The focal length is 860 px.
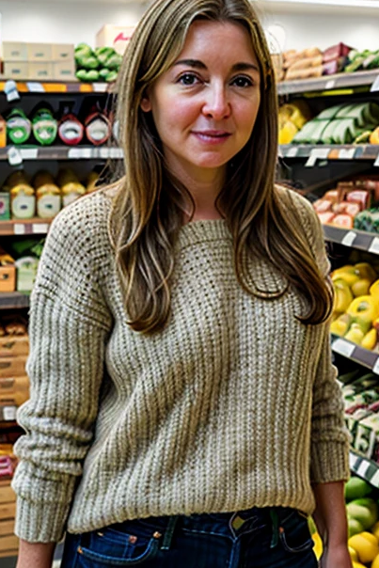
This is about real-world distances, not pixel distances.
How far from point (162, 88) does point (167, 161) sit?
4.4 inches

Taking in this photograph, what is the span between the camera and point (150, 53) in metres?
1.22

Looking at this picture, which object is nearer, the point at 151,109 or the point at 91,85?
the point at 151,109

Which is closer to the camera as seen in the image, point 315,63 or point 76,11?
point 315,63

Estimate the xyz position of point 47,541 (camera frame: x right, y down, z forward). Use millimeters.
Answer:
(-209, 378, 1253)

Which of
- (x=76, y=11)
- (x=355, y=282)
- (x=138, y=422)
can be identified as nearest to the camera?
(x=138, y=422)

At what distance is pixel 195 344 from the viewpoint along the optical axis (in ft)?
3.94

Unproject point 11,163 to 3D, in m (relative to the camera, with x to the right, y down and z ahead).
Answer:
(-0.74, -0.50, 3.61)

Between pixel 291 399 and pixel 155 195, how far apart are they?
357mm

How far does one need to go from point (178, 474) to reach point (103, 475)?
0.36 ft

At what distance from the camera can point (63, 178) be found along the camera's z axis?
394 cm

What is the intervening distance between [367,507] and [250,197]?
6.93 ft

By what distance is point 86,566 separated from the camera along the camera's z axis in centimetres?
123

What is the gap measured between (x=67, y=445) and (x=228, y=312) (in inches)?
12.0

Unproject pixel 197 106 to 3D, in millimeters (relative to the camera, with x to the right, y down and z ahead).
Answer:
(12, -247, 1204)

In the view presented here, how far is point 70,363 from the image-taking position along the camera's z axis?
4.01 ft

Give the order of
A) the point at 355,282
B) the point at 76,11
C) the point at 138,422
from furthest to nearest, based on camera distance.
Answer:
the point at 76,11, the point at 355,282, the point at 138,422

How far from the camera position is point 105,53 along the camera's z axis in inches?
149

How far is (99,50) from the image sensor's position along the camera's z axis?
12.5 feet

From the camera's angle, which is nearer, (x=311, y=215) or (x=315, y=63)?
(x=311, y=215)

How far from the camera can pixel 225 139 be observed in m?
1.22

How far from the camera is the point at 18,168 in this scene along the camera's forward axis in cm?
396

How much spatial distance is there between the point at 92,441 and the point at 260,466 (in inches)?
10.2
